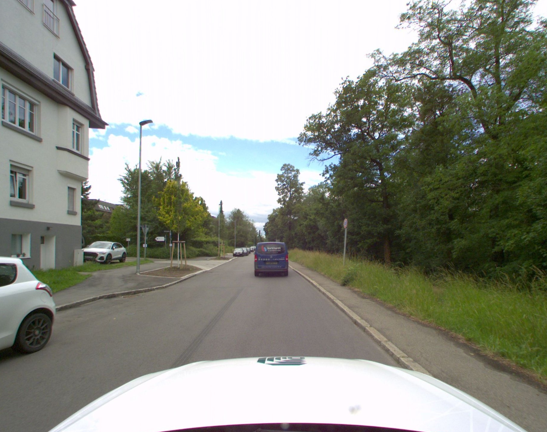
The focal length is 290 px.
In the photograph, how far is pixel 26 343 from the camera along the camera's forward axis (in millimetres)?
4100

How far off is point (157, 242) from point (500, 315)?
105ft

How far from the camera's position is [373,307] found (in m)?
7.37

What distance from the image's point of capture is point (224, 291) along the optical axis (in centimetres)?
1145

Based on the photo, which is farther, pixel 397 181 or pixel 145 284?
pixel 397 181

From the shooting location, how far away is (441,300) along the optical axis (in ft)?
22.9

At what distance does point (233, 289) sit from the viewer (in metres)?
11.8

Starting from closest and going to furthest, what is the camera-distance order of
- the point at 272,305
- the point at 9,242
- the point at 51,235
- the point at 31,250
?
1. the point at 272,305
2. the point at 9,242
3. the point at 31,250
4. the point at 51,235

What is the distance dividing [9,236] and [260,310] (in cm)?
1246

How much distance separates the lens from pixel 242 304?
8466 millimetres

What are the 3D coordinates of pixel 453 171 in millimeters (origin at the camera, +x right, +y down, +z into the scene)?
(9000, -2147, 14746)

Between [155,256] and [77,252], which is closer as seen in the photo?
[77,252]

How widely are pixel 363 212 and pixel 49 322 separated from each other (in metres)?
26.5

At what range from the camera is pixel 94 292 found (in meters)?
10.8

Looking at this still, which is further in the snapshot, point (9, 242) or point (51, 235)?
point (51, 235)

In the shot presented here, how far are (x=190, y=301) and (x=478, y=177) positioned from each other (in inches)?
586

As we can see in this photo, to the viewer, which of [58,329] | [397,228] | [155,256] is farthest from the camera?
[155,256]

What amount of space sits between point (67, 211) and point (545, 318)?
2013cm

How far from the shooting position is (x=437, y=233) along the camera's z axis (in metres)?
17.3

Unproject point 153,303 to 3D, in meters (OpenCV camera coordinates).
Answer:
(-3.85, 2.80, 9.18)

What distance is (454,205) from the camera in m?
16.4

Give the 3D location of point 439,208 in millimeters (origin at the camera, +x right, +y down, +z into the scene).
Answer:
(8456, -354, 14845)

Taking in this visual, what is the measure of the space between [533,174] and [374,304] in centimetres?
713
